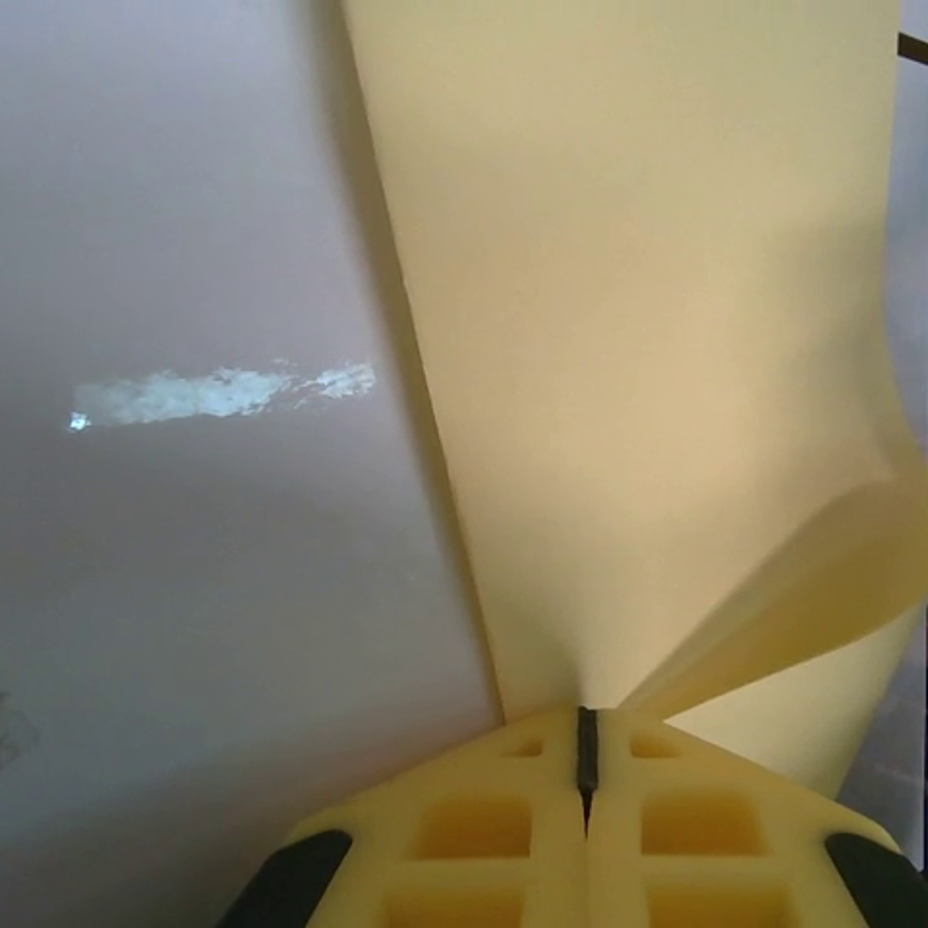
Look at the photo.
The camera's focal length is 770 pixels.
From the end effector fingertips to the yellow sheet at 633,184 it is 7.0 cm.
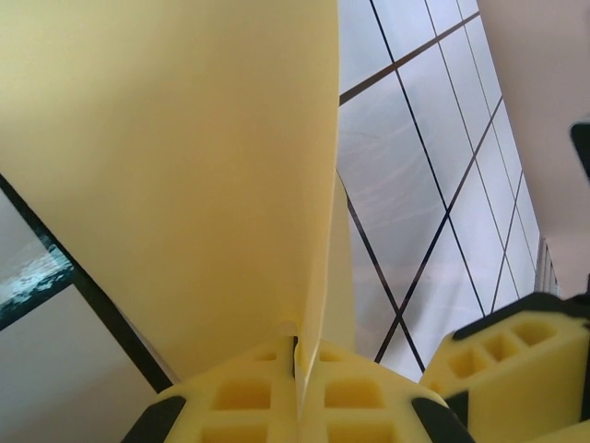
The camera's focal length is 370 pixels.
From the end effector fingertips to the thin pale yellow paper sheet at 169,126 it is 7.0 cm.
